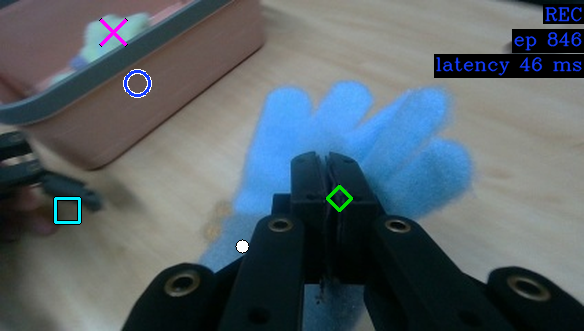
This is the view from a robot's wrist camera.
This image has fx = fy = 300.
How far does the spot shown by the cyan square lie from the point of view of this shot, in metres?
Approximately 0.250 m.
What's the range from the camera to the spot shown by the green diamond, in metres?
Roughly 0.082 m from the viewpoint.
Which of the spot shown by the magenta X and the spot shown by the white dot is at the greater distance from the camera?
The spot shown by the magenta X.
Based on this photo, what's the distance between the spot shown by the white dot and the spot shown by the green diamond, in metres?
It's about 0.152 m.
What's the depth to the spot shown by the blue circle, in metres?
Approximately 0.248 m.
